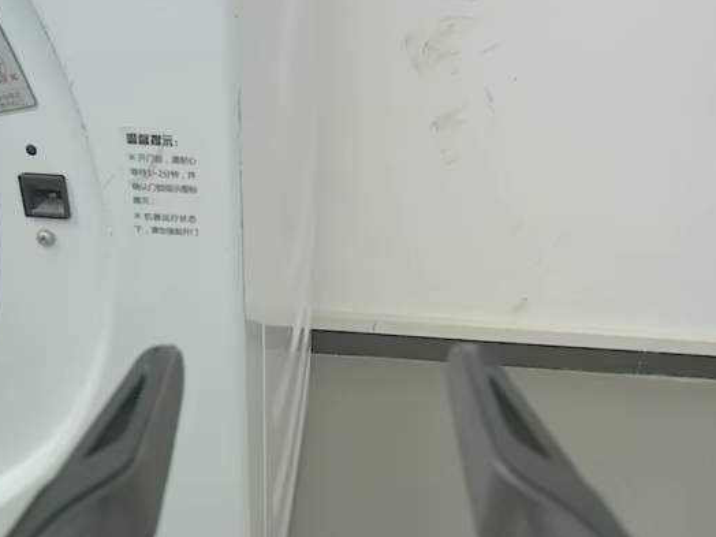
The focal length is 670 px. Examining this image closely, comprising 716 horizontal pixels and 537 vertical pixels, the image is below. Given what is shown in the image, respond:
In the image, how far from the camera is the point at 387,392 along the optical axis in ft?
3.216

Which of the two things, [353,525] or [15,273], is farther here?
[353,525]

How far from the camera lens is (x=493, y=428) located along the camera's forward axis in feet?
0.314

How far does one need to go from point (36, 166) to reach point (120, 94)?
0.070 metres

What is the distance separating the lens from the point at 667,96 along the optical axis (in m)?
0.851

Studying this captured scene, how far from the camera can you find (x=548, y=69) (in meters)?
0.849

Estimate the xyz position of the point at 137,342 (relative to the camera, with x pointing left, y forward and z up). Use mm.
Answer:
(113, 334, -37)

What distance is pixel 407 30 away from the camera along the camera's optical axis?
0.842 m

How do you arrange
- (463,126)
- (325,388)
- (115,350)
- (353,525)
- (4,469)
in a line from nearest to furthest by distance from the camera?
1. (115,350)
2. (4,469)
3. (353,525)
4. (463,126)
5. (325,388)

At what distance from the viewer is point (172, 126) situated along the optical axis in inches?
11.23

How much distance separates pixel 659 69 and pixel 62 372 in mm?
757

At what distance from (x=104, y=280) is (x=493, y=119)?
0.658 metres

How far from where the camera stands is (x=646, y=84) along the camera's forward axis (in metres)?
0.847

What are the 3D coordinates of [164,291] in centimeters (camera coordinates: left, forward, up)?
(9.4, 32.1, -1.1)

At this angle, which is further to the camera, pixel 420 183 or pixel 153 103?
pixel 420 183

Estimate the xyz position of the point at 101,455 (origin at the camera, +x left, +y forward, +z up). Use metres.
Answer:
(0.033, 0.083, -0.024)

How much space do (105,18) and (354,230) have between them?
709 mm

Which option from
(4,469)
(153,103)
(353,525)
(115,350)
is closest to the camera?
(153,103)

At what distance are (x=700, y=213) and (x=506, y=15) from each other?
36.3 cm

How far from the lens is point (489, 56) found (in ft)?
2.785

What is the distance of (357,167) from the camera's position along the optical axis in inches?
36.41

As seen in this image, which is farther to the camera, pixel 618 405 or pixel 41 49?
pixel 618 405

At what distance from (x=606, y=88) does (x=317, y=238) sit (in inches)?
16.29
